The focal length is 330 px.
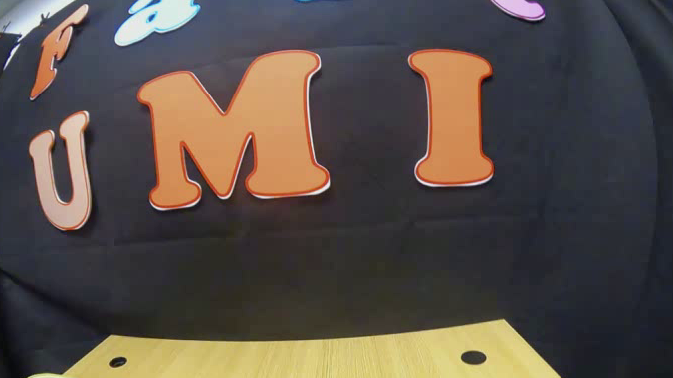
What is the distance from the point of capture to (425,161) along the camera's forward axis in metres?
0.564

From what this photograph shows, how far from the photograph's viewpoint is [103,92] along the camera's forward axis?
54.7 cm

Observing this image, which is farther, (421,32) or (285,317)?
(285,317)

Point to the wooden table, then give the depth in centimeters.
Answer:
(337, 375), 49.7 centimeters

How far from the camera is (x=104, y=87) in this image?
0.546 m

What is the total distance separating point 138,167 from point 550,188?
0.840 m

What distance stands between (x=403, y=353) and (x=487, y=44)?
0.729 metres

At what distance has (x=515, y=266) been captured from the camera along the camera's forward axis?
0.591 metres

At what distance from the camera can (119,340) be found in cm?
65.6

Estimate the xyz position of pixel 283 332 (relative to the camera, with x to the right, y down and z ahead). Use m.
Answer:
(-0.119, 0.352, 0.629)

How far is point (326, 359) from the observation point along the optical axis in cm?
55.8

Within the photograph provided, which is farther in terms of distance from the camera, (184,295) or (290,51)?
(184,295)

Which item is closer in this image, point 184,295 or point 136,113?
point 136,113

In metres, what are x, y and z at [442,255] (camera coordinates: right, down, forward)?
(0.208, 0.141, 0.592)

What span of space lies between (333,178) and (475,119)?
29.4cm

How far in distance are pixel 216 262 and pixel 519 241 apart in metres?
0.626

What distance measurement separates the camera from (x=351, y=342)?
24.15 inches

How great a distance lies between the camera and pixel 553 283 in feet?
1.941
